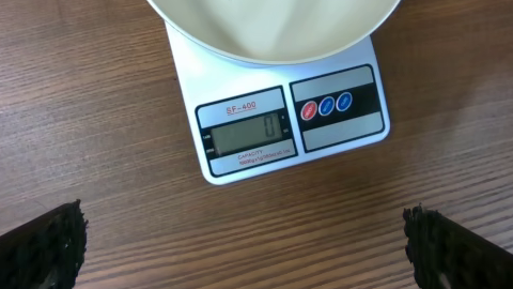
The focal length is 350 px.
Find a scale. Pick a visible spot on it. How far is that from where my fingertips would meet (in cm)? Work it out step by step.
Where the fingertips would meet: pixel (250, 225), depth ≈ 9.5 cm
Scale: pixel (280, 116), depth ≈ 26.3 cm
Ahead = object depth - fingertip depth = 26.3 - 9.5 = 16.8 cm
Right of the fingertips ≈ 2.1 cm
Down from the fingertips ≈ -2.3 cm
Straight-line distance = sqrt(ahead^2 + right^2 + down^2) = sqrt(16.8^2 + 2.1^2 + (-2.3)^2) = 17.1 cm
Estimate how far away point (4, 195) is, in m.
0.259
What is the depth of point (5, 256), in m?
0.066
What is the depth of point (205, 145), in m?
0.257
